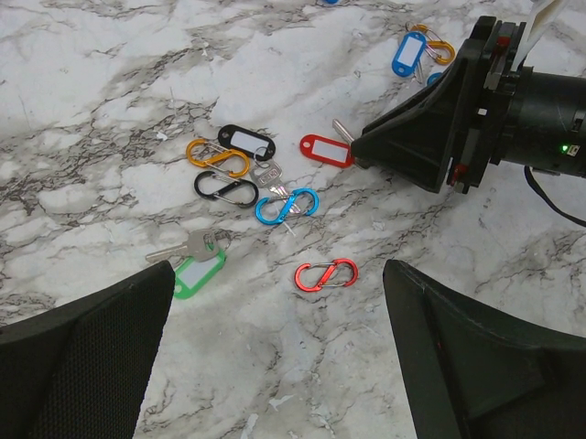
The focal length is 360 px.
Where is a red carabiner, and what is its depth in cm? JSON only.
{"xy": [332, 265], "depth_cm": 28.4}
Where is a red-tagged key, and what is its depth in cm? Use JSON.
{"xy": [320, 148], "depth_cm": 30.9}
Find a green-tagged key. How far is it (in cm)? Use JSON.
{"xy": [192, 274], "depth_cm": 26.6}
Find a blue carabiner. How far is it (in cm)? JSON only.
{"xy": [302, 191], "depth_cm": 28.9}
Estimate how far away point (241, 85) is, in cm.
31.0
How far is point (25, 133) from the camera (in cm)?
27.0
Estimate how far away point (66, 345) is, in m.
0.077
